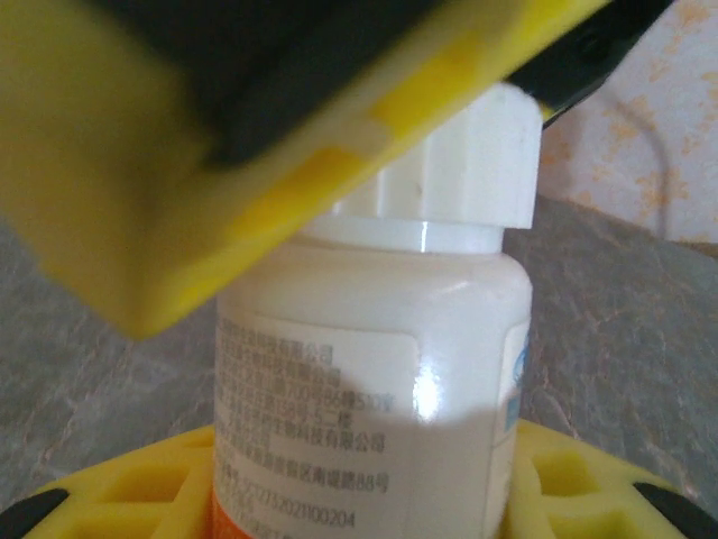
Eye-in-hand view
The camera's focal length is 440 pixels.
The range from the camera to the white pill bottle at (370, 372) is 5.1 centimetres.
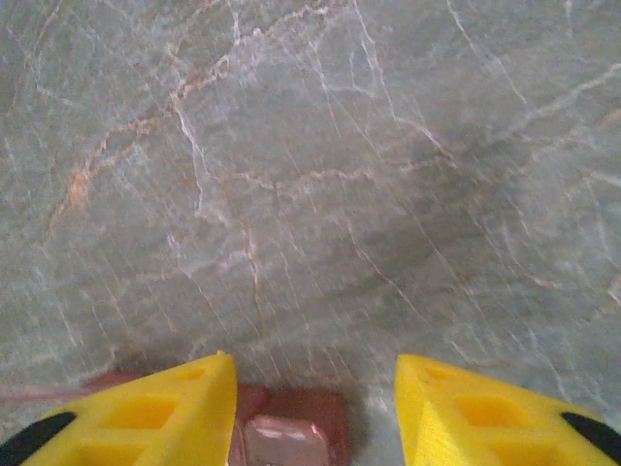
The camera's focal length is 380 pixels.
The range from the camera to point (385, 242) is 11.8 centimetres.
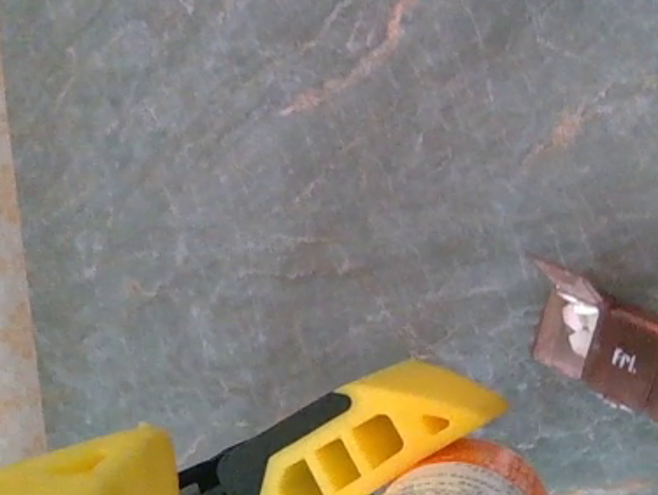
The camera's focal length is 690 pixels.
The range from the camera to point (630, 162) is 28.6 centimetres.
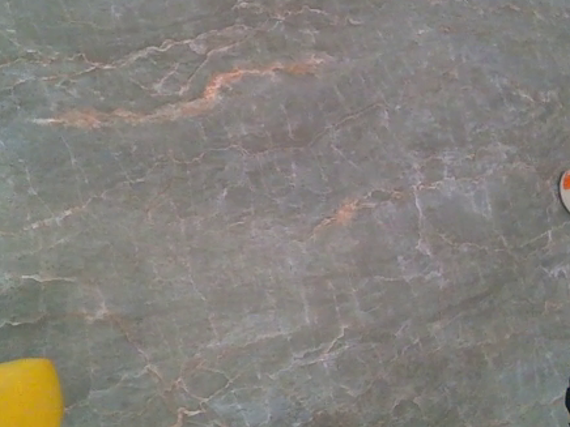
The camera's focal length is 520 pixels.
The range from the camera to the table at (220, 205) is 29.8 centimetres.
